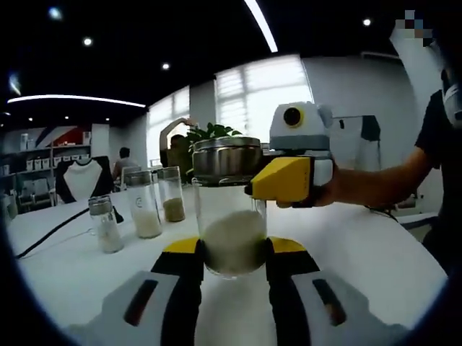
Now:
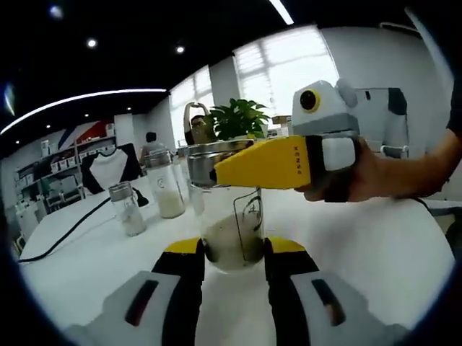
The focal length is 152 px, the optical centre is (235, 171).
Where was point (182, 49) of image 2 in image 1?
[167, 66]
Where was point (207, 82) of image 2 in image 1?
[186, 103]
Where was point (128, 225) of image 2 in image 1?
[106, 242]
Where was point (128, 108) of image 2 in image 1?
[107, 119]
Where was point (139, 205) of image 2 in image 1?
[117, 221]
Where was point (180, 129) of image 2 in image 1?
[154, 148]
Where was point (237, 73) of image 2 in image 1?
[216, 97]
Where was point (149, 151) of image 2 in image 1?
[121, 167]
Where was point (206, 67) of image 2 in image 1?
[187, 88]
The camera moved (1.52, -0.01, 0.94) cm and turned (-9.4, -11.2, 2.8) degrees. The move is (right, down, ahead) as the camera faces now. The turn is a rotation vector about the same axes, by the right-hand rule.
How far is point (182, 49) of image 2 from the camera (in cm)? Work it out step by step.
Same point in image 1: (167, 66)
Lens distortion: too large to triangulate
Depth ≈ 184.7 cm
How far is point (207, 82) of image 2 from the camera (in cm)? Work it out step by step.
Same point in image 1: (186, 103)
Lens distortion: too large to triangulate
Depth ≈ 287.5 cm
